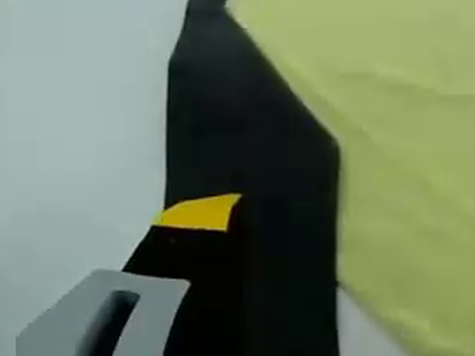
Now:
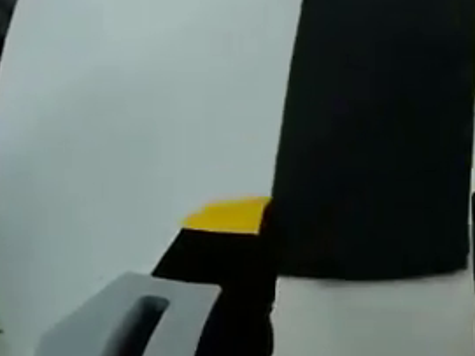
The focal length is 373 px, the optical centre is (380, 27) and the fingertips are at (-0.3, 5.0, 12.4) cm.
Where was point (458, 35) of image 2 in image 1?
[314, 217]
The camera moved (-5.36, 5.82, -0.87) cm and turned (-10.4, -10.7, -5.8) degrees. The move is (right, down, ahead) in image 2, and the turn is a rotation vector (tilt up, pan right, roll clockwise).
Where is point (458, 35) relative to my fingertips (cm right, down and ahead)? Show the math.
Same point in image 1: (314, 217)
Lens distortion: too large to triangulate
Depth by eye ≈ 20.5 cm
Right of the camera = (x - centre x) × depth / focal length = (458 - 380) × 20.5 / 373 = 4.3 cm
Down from the camera = (y - centre y) × depth / focal length = (35 - 27) × 20.5 / 373 = 0.4 cm
Offset = (right, down, depth) - fingertips = (4.3, 0.4, 20.5) - (-0.3, 5.0, 12.4) = (4.6, -4.6, 8.1) cm
Would the fingertips close on that exact spot? no
